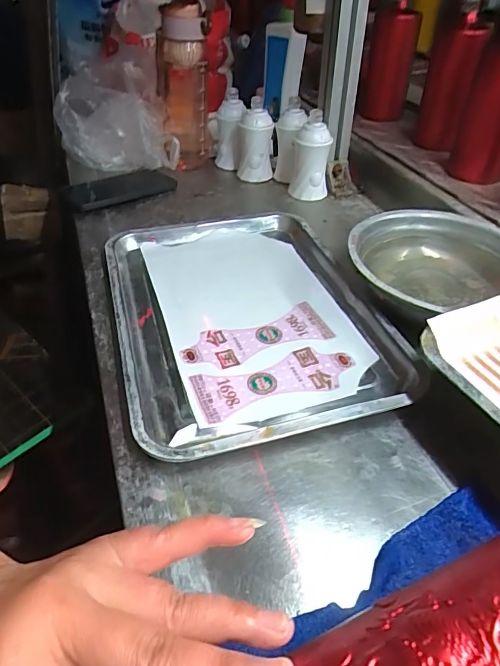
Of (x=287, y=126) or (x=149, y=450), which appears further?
(x=287, y=126)

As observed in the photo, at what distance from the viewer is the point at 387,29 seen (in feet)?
2.683

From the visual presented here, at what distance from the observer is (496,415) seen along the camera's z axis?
310 millimetres

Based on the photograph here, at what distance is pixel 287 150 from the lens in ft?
2.394

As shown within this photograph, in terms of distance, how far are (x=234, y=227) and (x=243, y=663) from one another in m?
0.520

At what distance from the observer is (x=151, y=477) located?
33.3cm

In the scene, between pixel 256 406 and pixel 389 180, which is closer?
pixel 256 406

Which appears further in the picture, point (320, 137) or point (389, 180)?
point (389, 180)

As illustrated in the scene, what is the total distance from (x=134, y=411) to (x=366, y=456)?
0.610 ft

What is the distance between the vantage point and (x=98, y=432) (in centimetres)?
55.9

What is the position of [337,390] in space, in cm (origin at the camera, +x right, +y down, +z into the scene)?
(7.8, 5.1, 40.5)

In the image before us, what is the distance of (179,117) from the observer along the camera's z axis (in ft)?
2.781

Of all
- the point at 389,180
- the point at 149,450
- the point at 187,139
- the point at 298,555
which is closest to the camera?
the point at 298,555

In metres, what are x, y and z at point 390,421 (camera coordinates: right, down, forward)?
(0.119, 0.075, 0.383)

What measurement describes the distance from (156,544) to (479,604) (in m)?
0.130

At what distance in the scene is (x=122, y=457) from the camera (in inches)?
13.62

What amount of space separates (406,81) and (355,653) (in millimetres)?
1067

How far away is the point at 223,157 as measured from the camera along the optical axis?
79.7 cm

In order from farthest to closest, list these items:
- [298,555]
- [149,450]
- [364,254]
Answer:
1. [364,254]
2. [149,450]
3. [298,555]

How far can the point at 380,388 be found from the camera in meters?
0.406

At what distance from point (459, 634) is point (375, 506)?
0.174m

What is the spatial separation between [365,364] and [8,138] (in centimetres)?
137.5

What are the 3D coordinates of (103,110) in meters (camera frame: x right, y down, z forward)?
(-0.252, -0.384, 0.782)
